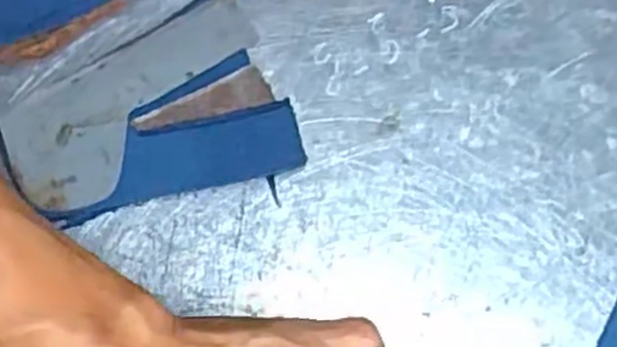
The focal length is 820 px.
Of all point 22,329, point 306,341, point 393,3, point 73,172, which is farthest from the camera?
point 393,3

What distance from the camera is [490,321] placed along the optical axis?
40.3 centimetres

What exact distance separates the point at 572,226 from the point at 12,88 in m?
0.292

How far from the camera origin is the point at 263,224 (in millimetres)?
410

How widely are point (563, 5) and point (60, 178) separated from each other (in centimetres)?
27.7

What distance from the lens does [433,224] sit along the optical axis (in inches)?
16.26

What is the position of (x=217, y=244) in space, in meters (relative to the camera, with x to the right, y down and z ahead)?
(-0.045, 0.036, 0.408)

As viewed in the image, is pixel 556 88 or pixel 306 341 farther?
pixel 556 88

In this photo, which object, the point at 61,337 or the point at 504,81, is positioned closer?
the point at 61,337

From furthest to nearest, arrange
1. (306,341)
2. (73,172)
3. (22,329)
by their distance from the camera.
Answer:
(73,172), (306,341), (22,329)

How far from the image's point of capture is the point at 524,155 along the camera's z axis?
422 millimetres

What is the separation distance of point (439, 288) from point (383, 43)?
131 mm

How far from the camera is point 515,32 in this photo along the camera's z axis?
1.437ft

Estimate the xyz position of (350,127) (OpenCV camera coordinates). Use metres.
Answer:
(0.022, -0.024, 0.425)

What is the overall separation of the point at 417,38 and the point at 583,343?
17.3 centimetres

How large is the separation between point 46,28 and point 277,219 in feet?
0.529

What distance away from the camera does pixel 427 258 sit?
0.409m

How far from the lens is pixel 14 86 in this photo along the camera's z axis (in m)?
0.417

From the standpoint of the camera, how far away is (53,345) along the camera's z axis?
0.958 ft

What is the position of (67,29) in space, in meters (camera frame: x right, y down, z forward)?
(-0.128, -0.076, 0.428)

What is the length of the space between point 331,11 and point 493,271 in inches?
6.24

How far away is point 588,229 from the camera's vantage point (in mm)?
413

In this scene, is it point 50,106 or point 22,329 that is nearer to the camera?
point 22,329
